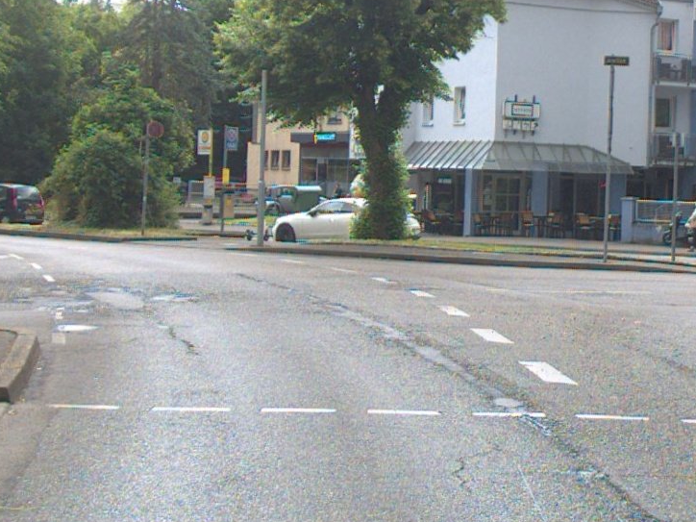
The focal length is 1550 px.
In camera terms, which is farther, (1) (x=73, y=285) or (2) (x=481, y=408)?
(1) (x=73, y=285)

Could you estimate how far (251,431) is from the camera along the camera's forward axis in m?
9.62

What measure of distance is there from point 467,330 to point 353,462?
802 centimetres

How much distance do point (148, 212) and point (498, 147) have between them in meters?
16.1

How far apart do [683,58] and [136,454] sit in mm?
53271

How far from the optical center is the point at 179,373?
12302 mm

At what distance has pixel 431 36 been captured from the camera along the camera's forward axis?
39338 mm

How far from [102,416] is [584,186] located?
56980 mm

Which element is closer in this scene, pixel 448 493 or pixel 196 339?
pixel 448 493

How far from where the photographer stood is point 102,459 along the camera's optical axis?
857cm

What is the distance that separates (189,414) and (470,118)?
48631 mm

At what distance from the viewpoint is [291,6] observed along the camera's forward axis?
116 ft

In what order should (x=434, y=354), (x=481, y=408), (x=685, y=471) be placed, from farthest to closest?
(x=434, y=354)
(x=481, y=408)
(x=685, y=471)

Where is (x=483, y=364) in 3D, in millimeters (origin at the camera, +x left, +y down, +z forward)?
(-1160, 850, 13323)

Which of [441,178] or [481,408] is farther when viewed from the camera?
[441,178]

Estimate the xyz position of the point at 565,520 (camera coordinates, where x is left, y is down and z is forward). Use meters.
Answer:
(-1.00, 1.13, 7.09)

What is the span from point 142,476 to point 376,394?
3.38 metres

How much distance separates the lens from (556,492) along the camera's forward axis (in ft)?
25.3

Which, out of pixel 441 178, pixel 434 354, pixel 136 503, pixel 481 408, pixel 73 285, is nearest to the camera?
pixel 136 503

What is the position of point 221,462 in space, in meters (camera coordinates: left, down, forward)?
(0.67, 1.03, 8.51)

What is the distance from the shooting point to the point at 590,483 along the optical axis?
7.98 metres

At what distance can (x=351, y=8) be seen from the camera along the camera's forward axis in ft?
120

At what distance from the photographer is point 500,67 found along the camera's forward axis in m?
56.0
